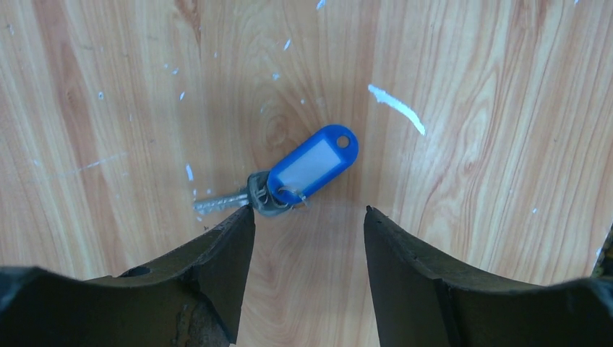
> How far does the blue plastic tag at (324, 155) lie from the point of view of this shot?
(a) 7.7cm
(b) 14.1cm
b
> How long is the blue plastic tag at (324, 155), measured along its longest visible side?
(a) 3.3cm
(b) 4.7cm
b
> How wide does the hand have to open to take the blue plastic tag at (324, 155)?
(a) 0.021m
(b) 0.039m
a
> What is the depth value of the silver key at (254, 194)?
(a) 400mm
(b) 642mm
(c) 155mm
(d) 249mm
c
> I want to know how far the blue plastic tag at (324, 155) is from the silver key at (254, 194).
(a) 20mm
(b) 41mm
b
